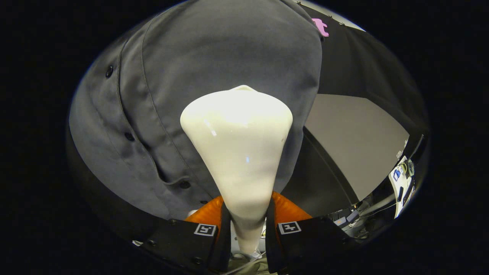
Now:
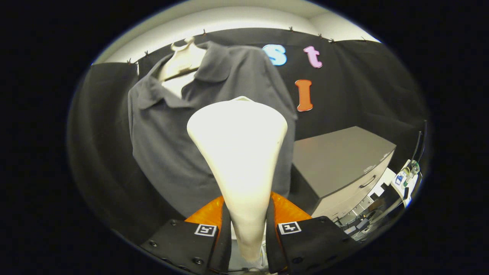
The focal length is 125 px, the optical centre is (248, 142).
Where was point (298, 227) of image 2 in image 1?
on the gripper
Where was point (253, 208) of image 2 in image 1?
moved
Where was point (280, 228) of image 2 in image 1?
on the gripper
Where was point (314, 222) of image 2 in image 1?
on the gripper
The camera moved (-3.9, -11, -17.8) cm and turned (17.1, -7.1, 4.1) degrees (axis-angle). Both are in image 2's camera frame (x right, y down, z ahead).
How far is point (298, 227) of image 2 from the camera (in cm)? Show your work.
Same point in image 1: it moves with the camera, so can't triangulate
Depth by eye ≈ 5.9 cm
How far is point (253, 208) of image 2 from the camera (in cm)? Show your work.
Same point in image 1: it moved, so can't triangulate
Depth by eye ≈ 9.8 cm
